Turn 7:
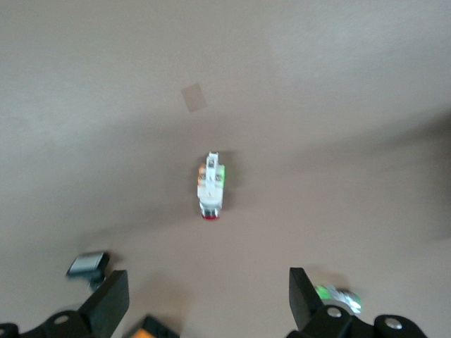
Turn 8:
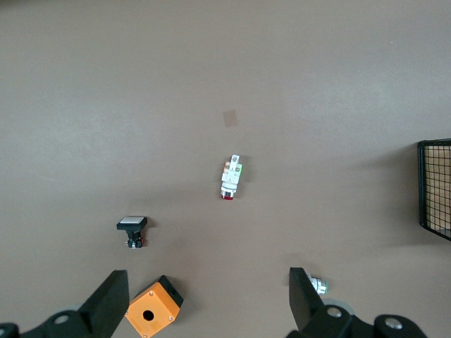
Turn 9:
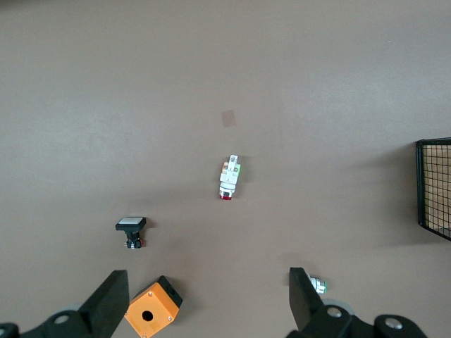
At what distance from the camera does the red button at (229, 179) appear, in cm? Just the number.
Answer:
49.6
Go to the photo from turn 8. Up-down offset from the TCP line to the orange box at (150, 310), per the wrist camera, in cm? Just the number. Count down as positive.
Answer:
+22.4
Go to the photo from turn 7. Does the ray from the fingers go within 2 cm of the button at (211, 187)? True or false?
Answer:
false
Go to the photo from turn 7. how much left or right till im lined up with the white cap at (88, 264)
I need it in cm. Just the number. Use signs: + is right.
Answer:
-18.7
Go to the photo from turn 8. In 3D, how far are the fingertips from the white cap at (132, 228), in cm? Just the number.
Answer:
40.3
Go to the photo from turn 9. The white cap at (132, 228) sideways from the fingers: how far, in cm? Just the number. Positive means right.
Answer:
-17.5
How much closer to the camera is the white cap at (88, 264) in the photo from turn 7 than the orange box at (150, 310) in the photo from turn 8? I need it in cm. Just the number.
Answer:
12.1
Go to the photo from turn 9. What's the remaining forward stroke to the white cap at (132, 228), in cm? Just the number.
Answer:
35.5
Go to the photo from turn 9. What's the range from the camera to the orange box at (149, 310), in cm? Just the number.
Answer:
50.6
